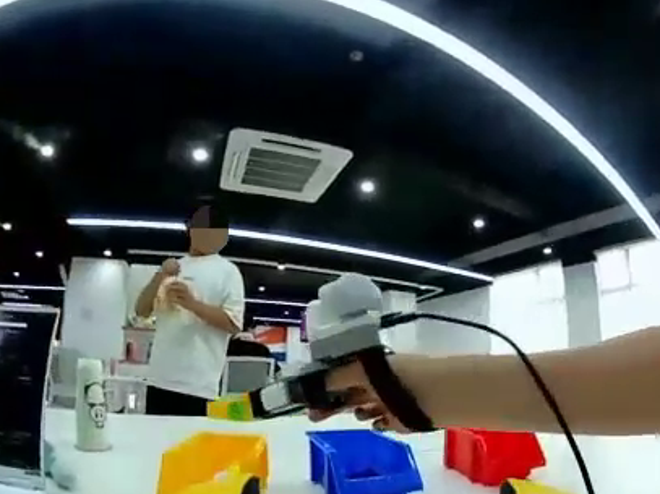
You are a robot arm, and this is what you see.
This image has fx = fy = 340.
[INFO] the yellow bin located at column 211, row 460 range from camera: 0.39 meters
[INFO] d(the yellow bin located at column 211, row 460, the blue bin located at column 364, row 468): 0.24 meters
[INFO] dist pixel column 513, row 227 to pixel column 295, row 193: 2.92 meters
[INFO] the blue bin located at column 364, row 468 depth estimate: 0.46 meters
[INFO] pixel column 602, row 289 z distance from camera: 3.65 meters
